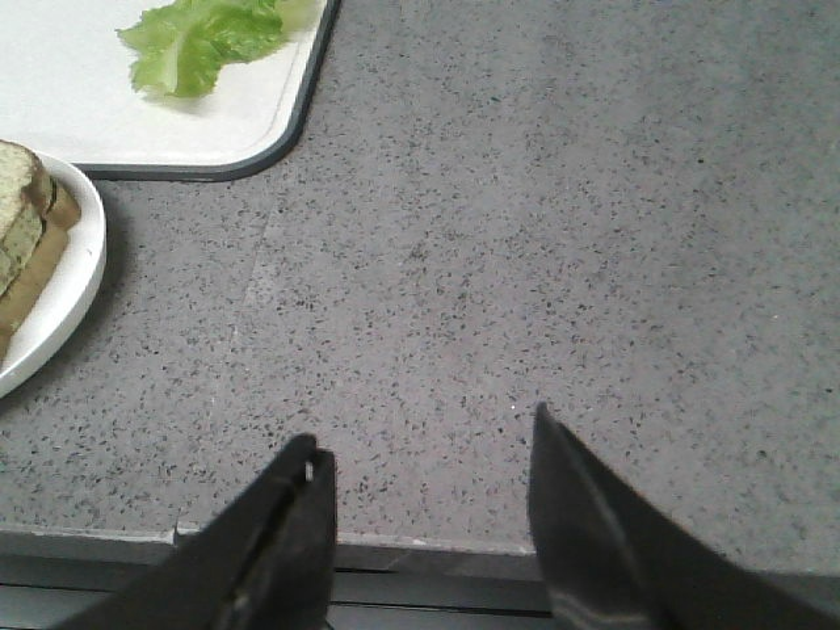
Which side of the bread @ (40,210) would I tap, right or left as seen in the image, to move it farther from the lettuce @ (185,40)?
right
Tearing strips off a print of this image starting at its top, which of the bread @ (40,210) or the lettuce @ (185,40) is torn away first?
the lettuce
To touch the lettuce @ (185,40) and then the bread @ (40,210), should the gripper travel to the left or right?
left
